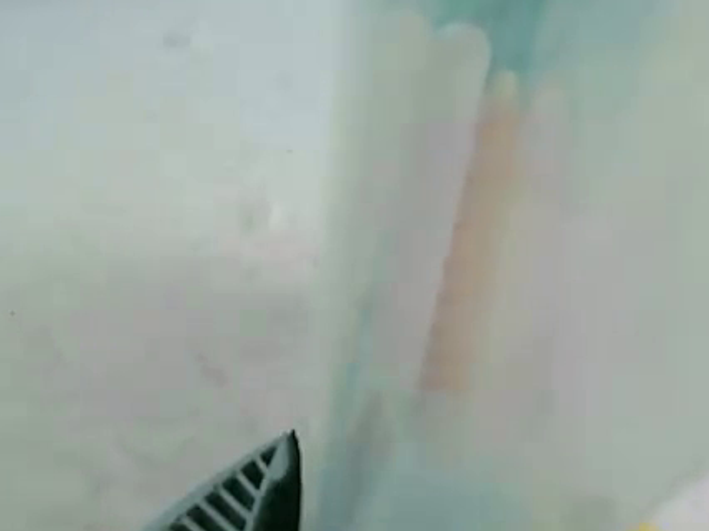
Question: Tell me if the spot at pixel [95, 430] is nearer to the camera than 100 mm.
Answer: No

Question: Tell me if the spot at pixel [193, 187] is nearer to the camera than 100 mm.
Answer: No

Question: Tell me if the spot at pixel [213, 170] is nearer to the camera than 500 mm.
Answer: Yes

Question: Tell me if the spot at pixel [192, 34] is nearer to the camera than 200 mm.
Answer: No

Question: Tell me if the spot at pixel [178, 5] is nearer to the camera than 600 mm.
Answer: Yes

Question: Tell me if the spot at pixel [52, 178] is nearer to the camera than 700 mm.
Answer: Yes

